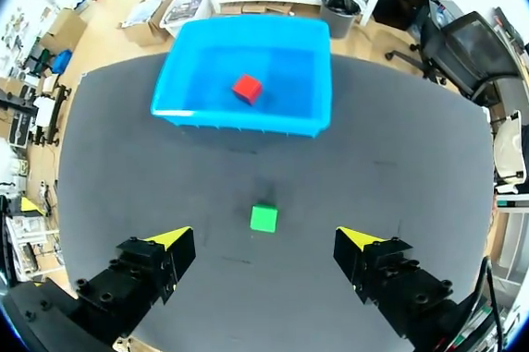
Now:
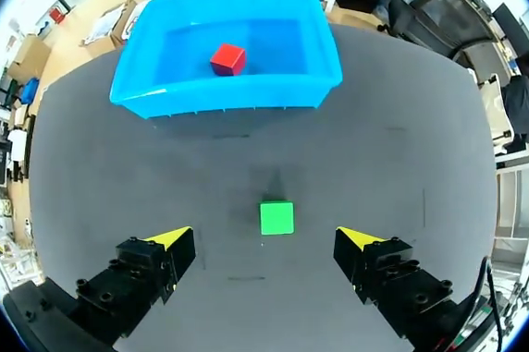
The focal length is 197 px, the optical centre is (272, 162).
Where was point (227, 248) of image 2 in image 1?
[226, 236]
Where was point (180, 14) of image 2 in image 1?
[212, 37]
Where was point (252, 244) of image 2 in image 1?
[244, 236]
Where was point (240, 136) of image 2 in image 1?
[249, 153]
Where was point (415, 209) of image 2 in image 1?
[389, 236]
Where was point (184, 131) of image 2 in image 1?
[207, 142]
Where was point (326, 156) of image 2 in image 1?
[314, 179]
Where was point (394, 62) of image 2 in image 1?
[399, 99]
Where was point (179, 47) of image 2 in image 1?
[210, 67]
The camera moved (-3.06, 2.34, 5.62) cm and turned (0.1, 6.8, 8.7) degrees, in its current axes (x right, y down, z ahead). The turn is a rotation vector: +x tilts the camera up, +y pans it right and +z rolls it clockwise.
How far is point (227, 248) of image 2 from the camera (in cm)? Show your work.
In image 1: (226, 236)
Lens distortion: too large to triangulate
Depth by eye ≈ 19.1 cm
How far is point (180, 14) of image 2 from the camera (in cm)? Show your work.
In image 1: (212, 37)
Lens distortion: too large to triangulate
Depth by eye ≈ 19.4 cm
